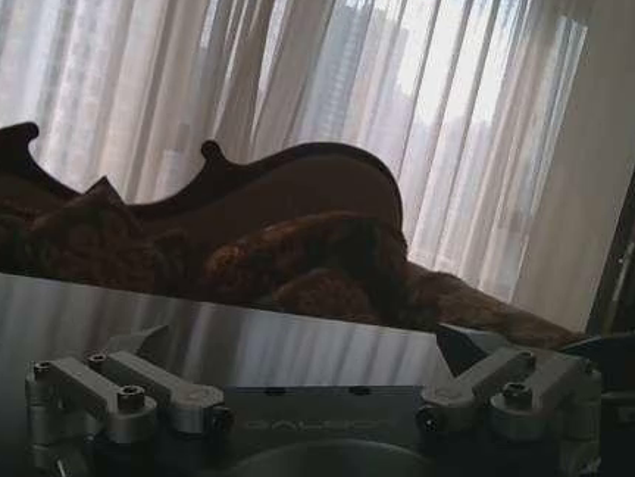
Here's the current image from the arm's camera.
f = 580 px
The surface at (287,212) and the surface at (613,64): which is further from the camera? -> the surface at (613,64)
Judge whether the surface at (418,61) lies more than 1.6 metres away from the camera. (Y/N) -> Y
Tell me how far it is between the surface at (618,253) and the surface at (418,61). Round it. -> 1.2 metres
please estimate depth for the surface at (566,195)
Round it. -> 2.6 metres
